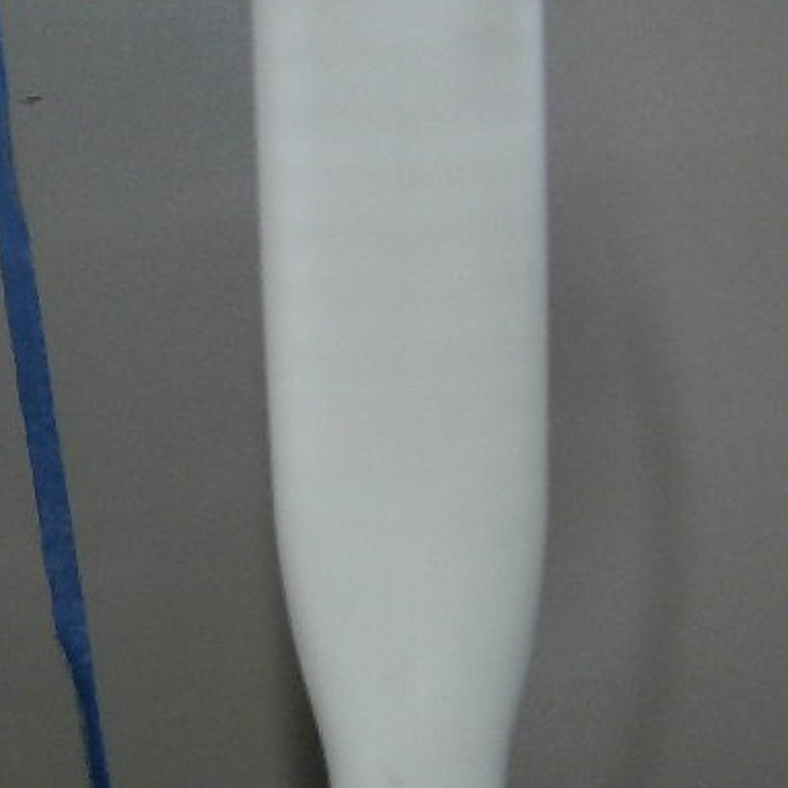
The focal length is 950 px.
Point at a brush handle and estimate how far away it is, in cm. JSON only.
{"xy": [398, 46], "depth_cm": 11.2}
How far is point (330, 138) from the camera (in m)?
0.114
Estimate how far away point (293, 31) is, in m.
0.115
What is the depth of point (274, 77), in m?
0.118
